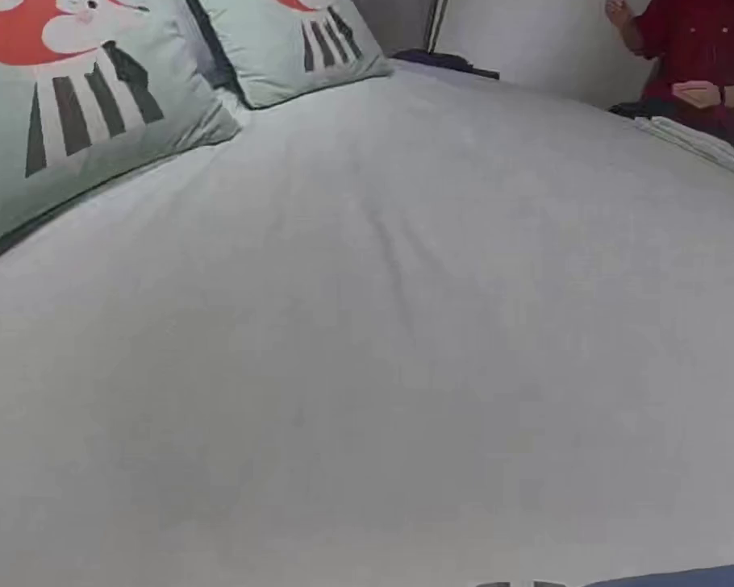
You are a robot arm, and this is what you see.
Estimate the distance from the camera to the point at (487,51). Use a full sentence.

The image puts the point at (487,51) at a depth of 234.2 cm.

Can you estimate how far the point at (176,257) is from the point at (155,367)? Use a full sentence.

The real-world distance between the point at (155,367) and the point at (176,257) is approximately 12.6 cm.

How far from the camera would you say the point at (332,196) is? Use a full sentence.

The depth at the point at (332,196) is 46.2 cm.

The point at (673,78) — depth? Use a full sentence.

The range from the camera to the point at (673,78) is 107.8 cm.

Give the depth of the point at (176,257) relative to the camera. Use a full sentence.

Measured from the camera, the point at (176,257) is 37.8 cm away.

Estimate the distance from the camera to the point at (181,372). Use a full sentence.

Looking through the camera, the point at (181,372) is about 27.5 cm away.

Which is more close to camera, the point at (155,367) or the point at (498,234)? Use a full sentence.

Of the point at (155,367) and the point at (498,234), the camera is closer to the point at (155,367).

